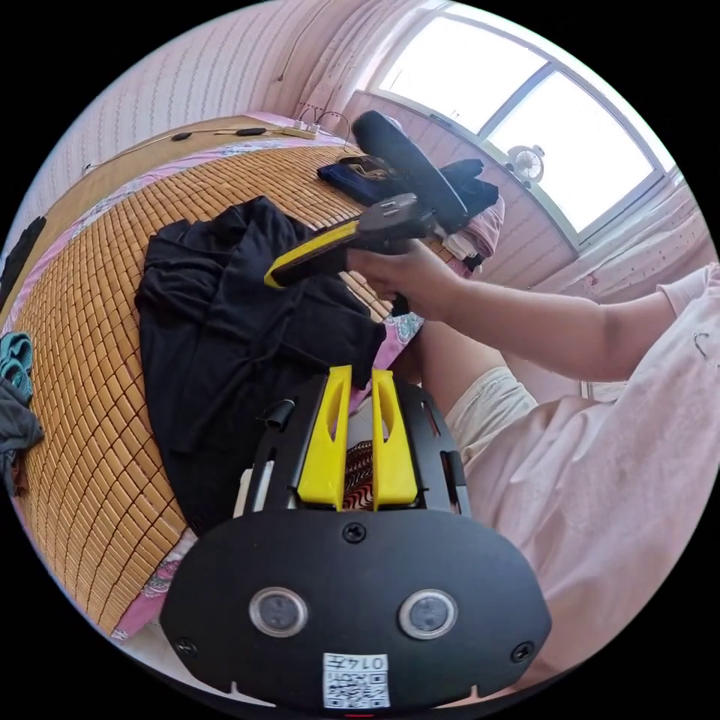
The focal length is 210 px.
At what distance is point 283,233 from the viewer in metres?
0.438

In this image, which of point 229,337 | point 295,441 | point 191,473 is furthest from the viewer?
point 229,337

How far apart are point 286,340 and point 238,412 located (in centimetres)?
15.3

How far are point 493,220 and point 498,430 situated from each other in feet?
2.903

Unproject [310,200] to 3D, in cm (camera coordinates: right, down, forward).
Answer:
(-17.9, -55.1, 56.0)

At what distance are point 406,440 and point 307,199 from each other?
0.780 meters

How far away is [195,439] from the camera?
253 mm

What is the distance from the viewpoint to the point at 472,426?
0.334m

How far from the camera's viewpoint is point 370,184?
63.2cm

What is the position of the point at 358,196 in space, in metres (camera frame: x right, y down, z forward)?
(-0.021, -0.633, 0.634)

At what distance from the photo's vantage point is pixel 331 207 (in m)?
0.580

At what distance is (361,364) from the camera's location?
16.64 inches

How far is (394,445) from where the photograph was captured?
0.255 ft

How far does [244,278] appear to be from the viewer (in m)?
0.365

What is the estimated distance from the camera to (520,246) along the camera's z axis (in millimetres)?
1335

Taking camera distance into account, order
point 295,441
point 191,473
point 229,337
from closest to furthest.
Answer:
point 295,441
point 191,473
point 229,337

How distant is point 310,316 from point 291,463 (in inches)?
14.42

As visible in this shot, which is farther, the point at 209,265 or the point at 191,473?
the point at 209,265

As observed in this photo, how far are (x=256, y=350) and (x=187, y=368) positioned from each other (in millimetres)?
128

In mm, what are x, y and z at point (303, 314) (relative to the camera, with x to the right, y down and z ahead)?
(-118, -101, 396)

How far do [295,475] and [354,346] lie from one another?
366mm

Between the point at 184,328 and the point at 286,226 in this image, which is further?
the point at 286,226

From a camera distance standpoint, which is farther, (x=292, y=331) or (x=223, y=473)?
(x=292, y=331)
